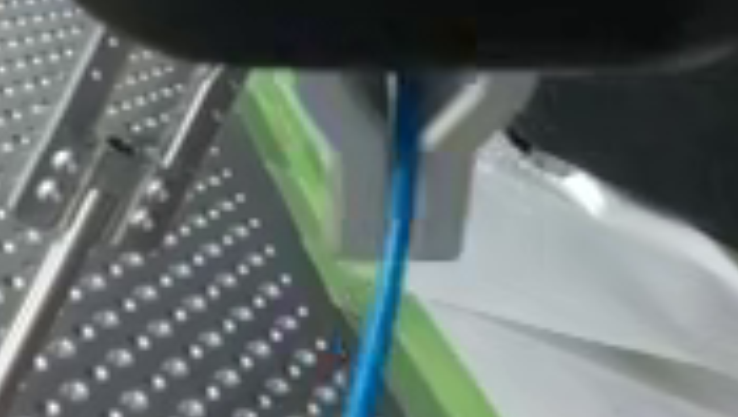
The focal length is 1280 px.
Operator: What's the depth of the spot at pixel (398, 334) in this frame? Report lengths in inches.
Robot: 20.4
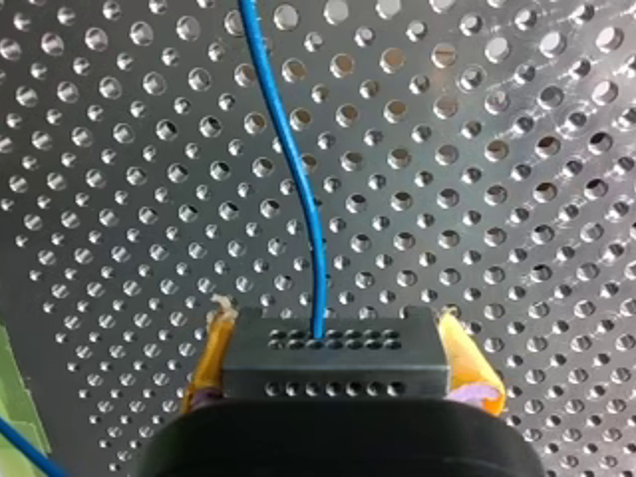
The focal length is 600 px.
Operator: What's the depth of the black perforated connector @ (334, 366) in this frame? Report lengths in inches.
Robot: 3.8
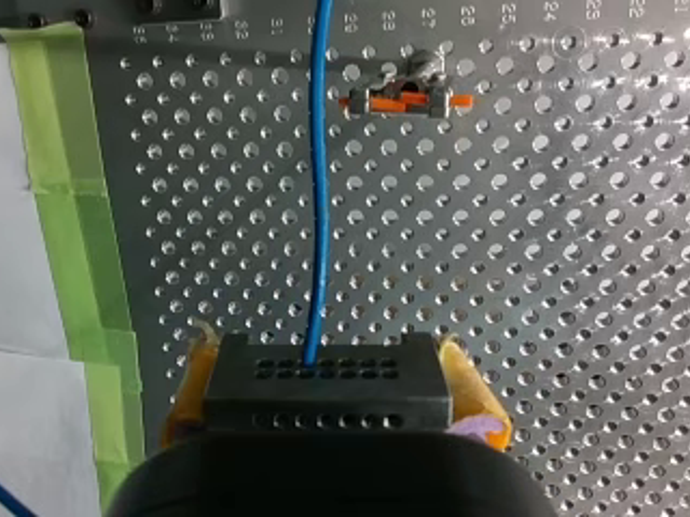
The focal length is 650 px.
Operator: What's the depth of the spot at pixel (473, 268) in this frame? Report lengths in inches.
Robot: 15.0
